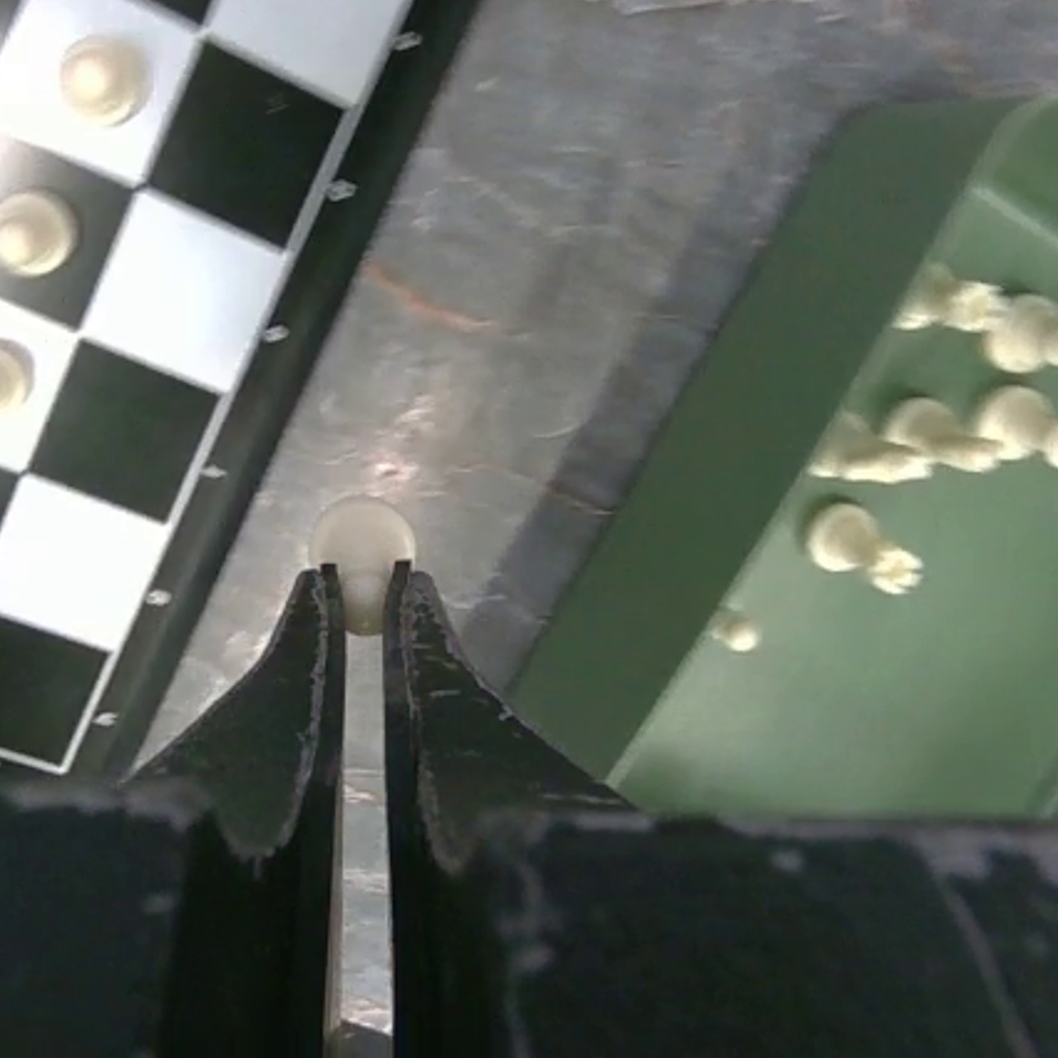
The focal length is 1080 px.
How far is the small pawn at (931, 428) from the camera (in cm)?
25.1
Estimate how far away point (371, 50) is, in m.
0.210
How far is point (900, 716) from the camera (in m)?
0.300
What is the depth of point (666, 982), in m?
0.030
